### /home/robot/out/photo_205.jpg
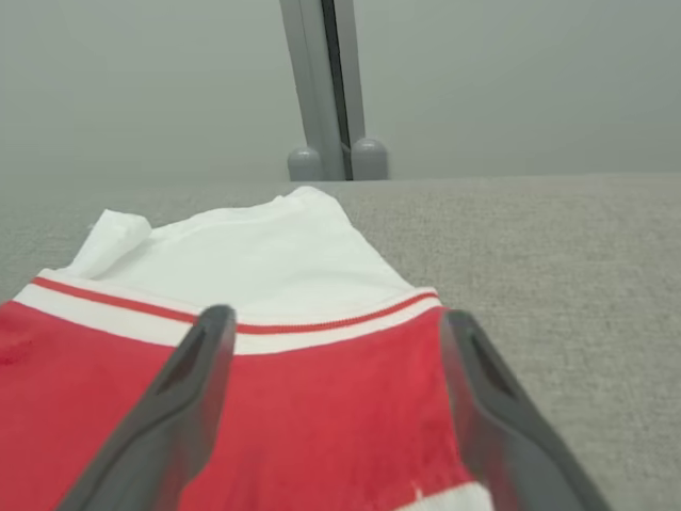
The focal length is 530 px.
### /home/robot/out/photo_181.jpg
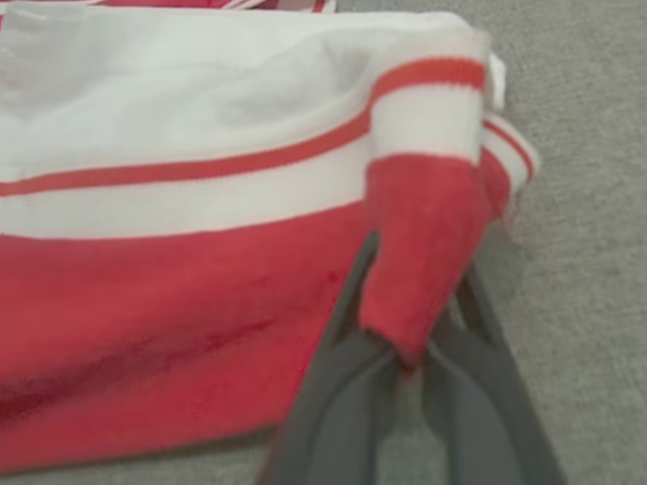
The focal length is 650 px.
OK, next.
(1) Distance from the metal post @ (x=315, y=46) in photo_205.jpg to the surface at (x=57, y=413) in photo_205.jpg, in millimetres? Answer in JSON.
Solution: {"answer_mm": 429}
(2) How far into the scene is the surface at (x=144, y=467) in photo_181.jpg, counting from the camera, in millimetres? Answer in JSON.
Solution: {"answer_mm": 127}
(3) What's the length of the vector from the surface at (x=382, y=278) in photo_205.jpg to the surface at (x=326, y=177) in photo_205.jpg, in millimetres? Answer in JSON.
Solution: {"answer_mm": 398}
